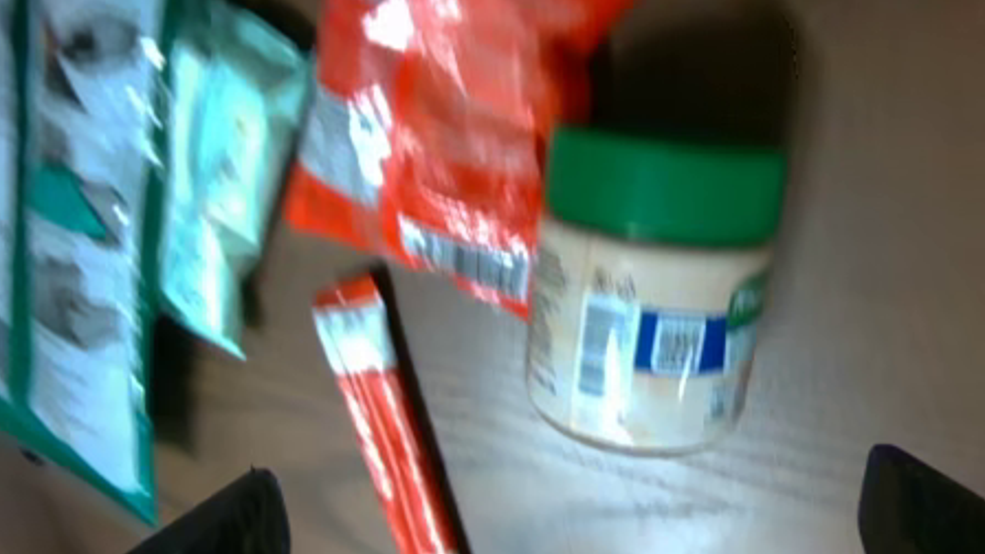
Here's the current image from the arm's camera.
- Placing a thin print of this photo face down on a lightbox and looking down through the paper, which side would the green-lidded jar appear on: right or left?
- Left.
- If a hook dragged the green-lidded jar horizontally until it reached the nearer side edge of the picture, would it move left or right?
- Right.
